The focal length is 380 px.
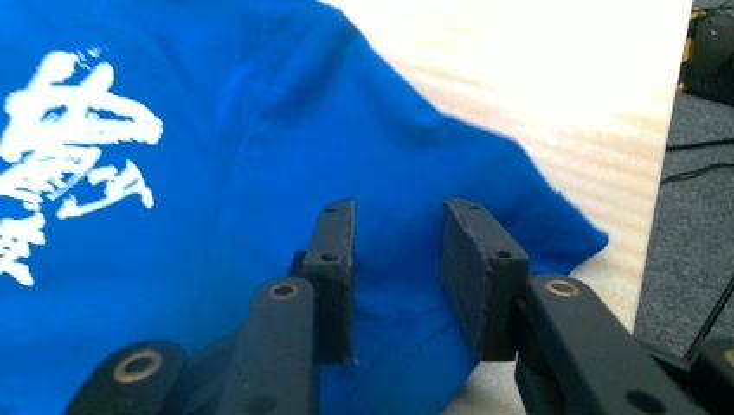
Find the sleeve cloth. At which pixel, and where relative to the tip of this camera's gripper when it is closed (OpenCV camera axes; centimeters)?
(483,173), offset (2.6, -1.6, -0.2)

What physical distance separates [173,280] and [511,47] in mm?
151

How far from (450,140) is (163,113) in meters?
0.102

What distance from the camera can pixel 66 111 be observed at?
13.5 cm

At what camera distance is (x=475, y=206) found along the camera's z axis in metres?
0.095

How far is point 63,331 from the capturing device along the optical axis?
95 mm

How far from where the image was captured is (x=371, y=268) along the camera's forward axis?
9.9cm

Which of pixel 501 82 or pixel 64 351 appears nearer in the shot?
pixel 64 351

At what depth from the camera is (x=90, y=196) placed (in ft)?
0.377

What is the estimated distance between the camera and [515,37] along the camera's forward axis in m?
0.157

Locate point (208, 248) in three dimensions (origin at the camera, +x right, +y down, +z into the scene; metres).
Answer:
(-0.046, 0.012, 0.109)

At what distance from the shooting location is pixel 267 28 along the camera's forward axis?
0.510 ft

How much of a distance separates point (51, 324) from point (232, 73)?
0.329ft

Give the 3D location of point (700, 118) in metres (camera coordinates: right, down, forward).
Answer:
(0.829, -0.220, 0.928)

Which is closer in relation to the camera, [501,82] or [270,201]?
[270,201]

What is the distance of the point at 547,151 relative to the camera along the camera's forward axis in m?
0.134

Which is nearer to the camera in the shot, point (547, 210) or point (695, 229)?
point (547, 210)

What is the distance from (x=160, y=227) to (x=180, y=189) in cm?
1.4
